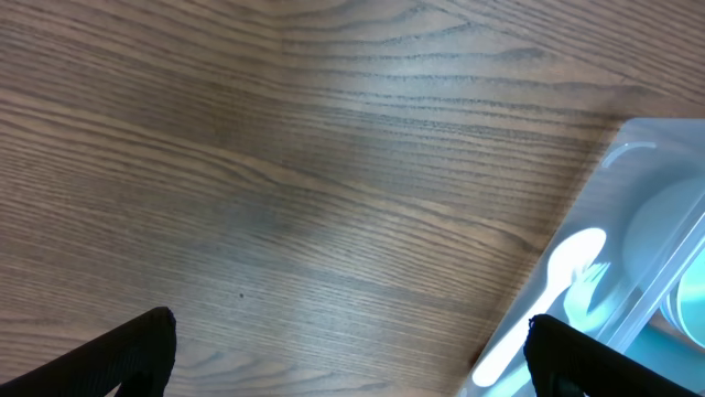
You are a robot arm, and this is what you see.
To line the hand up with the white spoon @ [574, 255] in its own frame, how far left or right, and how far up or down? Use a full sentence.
The sideways and vertical offset from the gripper's axis to the white spoon @ [574, 255] is 16.8 centimeters to the right and 8.4 centimeters down.

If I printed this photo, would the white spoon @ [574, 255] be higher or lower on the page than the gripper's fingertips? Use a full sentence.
In the photo, the white spoon @ [574, 255] appears higher than the gripper's fingertips.

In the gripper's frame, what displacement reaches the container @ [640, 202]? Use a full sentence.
In the end effector's own frame, reaching the container @ [640, 202] takes a move of 21.8 centimeters to the right, 4.8 centimeters down and 17.0 centimeters forward.

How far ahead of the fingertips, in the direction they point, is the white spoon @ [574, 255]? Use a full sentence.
Along where the gripper points, the separation between its tips and the white spoon @ [574, 255] is 15.3 centimeters.

